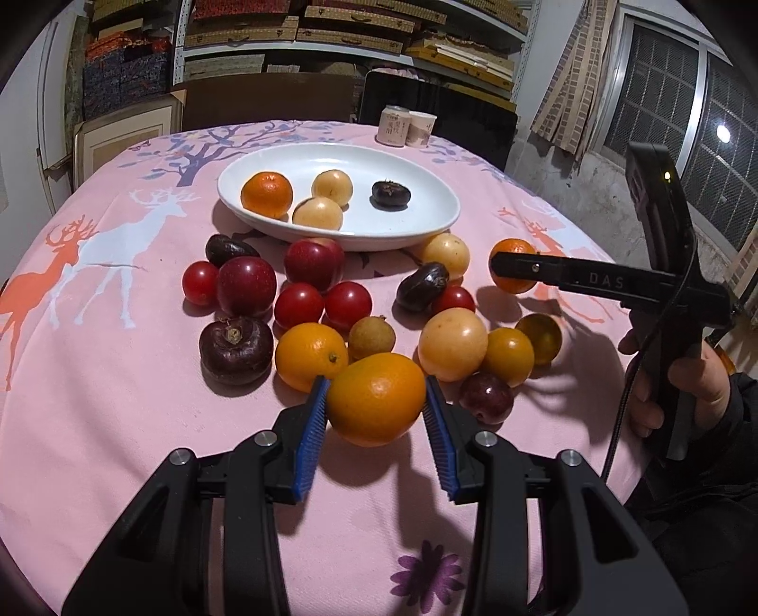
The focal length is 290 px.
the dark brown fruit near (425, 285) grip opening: 2.2 cm
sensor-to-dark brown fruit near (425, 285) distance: 18.3 cm
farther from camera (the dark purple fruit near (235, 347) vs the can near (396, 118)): the can
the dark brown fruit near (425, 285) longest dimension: 4.0 cm
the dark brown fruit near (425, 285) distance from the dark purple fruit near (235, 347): 11.8 cm
